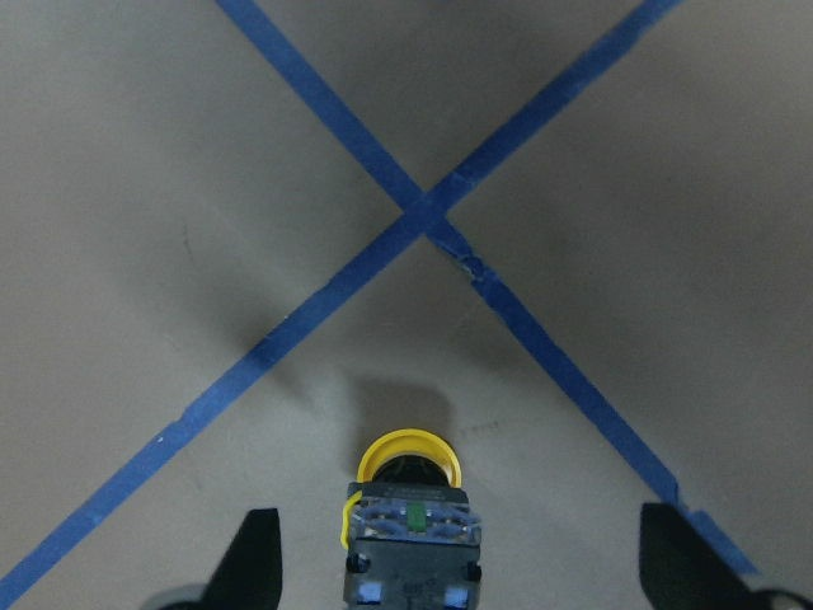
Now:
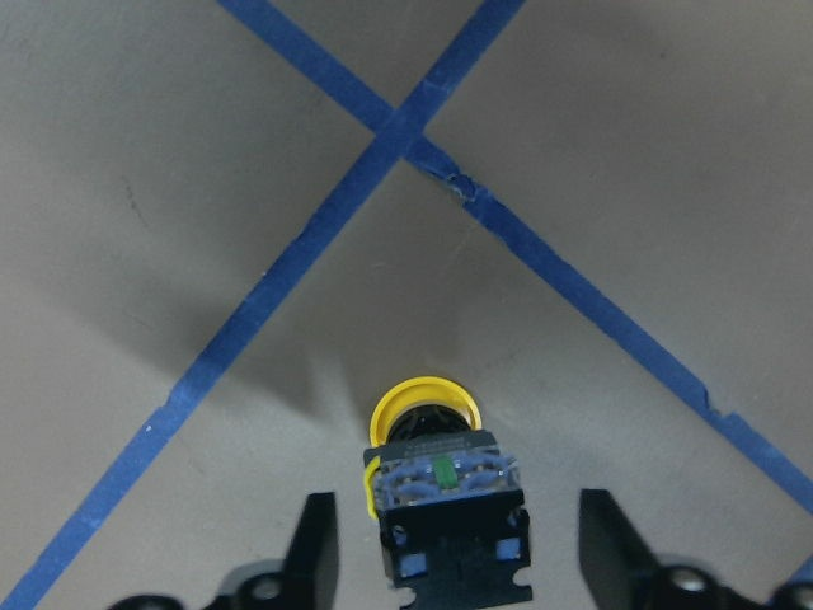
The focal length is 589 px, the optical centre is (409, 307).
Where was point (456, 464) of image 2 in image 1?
[428, 513]
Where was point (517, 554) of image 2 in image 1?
[463, 604]
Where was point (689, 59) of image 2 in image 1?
[689, 184]
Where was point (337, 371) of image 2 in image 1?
[337, 414]
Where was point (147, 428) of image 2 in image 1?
[159, 440]
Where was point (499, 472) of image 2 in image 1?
[464, 527]
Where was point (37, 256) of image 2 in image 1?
[95, 272]
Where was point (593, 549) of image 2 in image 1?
on the gripper
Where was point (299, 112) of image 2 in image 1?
[340, 183]
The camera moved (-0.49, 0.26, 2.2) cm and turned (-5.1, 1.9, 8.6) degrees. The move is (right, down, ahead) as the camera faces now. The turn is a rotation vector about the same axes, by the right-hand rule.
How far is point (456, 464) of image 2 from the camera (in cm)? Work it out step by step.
Same point in image 1: (428, 513)
Lens distortion: small
Without the rotation = (428, 513) rotated by (5.1, -1.9, -8.6) degrees = (434, 452)
Shift in x = 434 - 456 = -22 px
Pixels from centre = 434 - 409 = 25 px
Depth = (focal length * move right - pixels from centre * move ahead) / shift = (589 * (-0.49) - 25 * 2.2) / (-22) = (-288.61 - 55) / (-22) = -343.61 / (-22) = 15.6 cm
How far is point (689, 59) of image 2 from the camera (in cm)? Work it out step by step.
Same point in image 1: (689, 184)
Lens distortion: small
Without the rotation = (689, 184) rotated by (5.1, -1.9, -8.6) degrees = (647, 91)
Shift in x = 647 - 689 = -42 px
Pixels from centre = 647 - 409 = 238 px
Depth = (focal length * move right - pixels from centre * move ahead) / shift = (589 * (-0.49) - 238 * 2.2) / (-42) = (-288.61 - 523.6) / (-42) = -812.21 / (-42) = 19.3 cm
